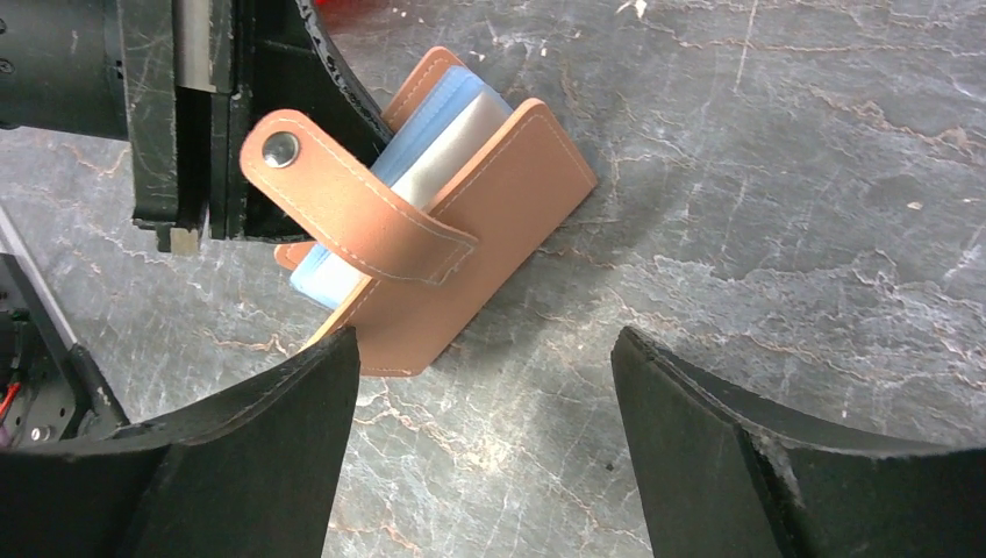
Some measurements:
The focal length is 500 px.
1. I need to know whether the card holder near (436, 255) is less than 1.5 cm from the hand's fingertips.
no
